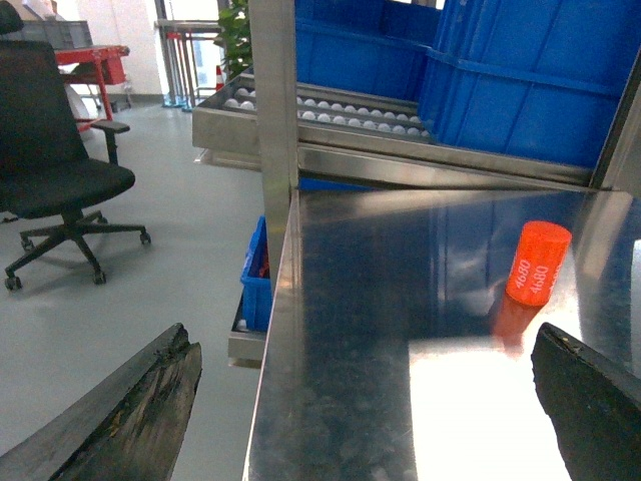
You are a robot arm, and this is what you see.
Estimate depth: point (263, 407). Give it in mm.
324 millimetres

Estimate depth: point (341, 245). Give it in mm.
562 millimetres

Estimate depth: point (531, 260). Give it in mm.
418 millimetres

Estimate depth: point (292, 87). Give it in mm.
643 millimetres

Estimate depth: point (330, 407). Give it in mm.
325 millimetres

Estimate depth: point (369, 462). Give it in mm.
284 millimetres

